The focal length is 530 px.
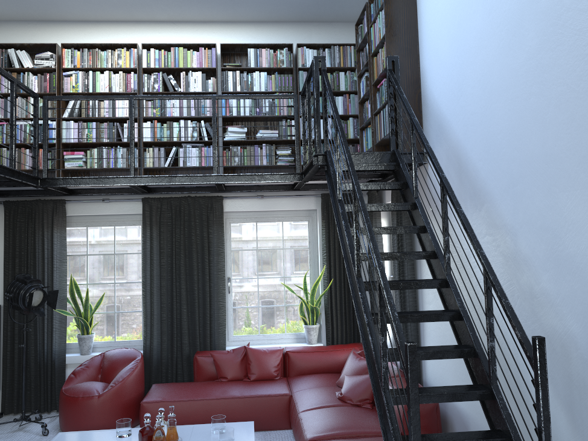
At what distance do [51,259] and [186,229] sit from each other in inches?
60.3

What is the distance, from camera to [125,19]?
630 centimetres

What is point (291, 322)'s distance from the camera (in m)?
6.51

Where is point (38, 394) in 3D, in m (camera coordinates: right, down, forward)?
(-2.84, 1.93, 6.01)

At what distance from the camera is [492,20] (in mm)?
3228

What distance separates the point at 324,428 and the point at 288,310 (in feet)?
7.91

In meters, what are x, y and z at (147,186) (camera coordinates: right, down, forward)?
(-1.69, -0.38, 6.12)

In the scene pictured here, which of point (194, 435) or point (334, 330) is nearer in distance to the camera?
point (194, 435)

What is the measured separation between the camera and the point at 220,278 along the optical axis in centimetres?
622

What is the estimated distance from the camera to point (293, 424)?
15.9 ft

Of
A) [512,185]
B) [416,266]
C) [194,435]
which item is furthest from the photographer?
[416,266]

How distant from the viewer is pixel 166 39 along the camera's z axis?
6.40 m

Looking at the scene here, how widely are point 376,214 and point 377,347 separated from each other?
3.14 meters

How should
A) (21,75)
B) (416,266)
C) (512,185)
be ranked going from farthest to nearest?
(21,75) > (416,266) > (512,185)

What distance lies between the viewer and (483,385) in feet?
9.39

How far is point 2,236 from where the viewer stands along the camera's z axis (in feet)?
20.1

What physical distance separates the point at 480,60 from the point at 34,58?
5196 mm

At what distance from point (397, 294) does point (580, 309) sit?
2617 mm

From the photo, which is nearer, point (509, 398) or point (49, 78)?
point (509, 398)

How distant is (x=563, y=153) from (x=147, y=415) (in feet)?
11.4

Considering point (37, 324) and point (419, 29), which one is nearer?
point (419, 29)

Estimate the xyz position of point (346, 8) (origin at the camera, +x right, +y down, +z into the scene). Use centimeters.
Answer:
(61, -249, 619)

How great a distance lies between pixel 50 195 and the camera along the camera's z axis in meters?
6.11
